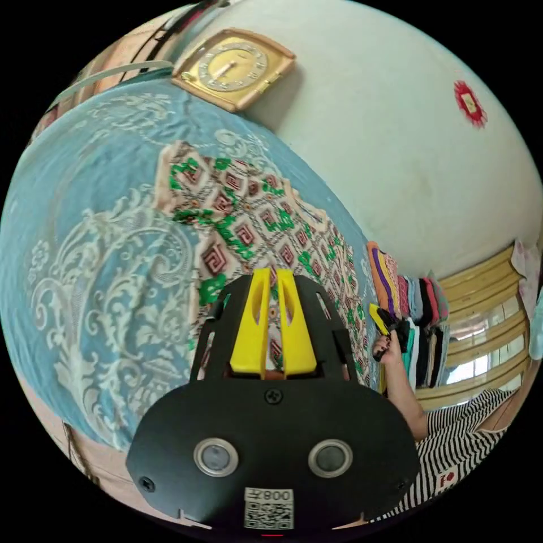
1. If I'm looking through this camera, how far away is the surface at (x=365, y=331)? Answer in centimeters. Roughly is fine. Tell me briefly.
Maybe 58 cm.
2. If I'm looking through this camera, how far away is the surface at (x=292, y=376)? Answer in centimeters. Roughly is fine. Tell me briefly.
Maybe 6 cm.
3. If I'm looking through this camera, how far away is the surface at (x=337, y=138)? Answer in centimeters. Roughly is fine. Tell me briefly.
Maybe 61 cm.
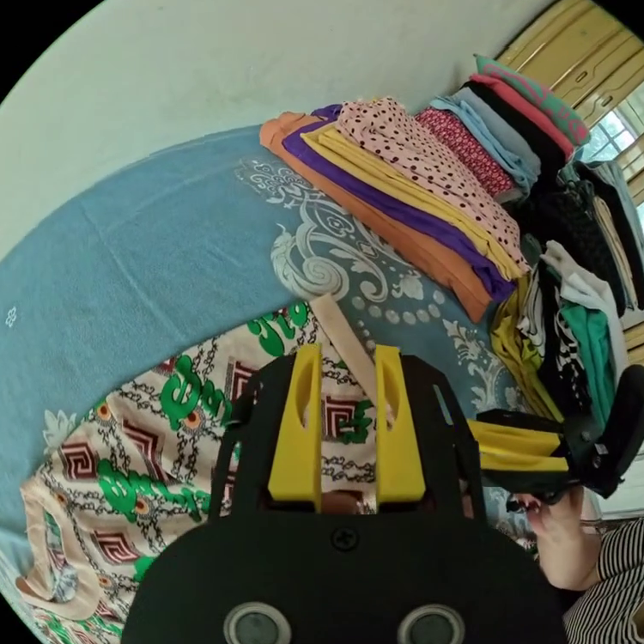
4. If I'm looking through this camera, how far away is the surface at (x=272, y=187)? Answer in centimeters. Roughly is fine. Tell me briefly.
Maybe 34 cm.
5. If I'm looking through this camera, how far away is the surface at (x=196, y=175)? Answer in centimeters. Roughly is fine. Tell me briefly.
Maybe 31 cm.
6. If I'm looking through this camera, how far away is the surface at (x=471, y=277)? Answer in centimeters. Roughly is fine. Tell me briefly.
Maybe 29 cm.
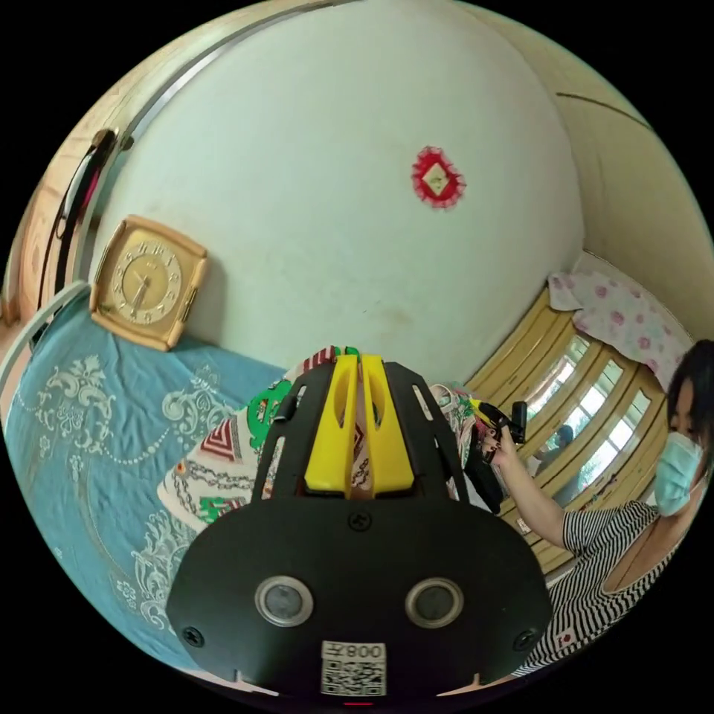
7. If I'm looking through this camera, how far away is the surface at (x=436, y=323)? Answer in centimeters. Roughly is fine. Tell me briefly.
Maybe 133 cm.
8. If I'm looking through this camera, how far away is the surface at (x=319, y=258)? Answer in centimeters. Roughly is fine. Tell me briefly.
Maybe 84 cm.
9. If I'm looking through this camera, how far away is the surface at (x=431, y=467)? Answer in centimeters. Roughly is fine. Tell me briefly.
Maybe 6 cm.
